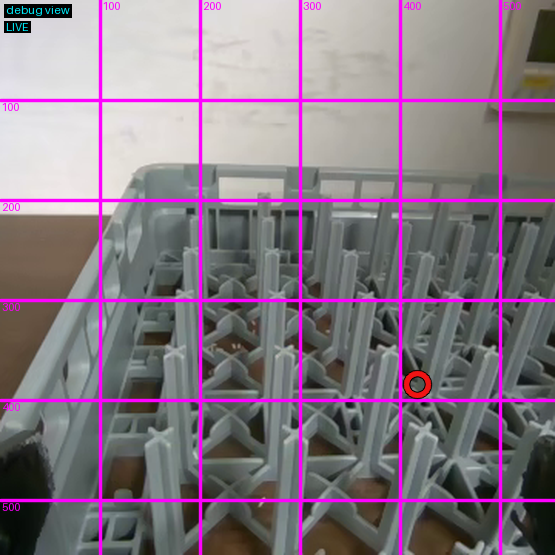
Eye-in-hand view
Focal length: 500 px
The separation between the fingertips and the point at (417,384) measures 0.269 m.
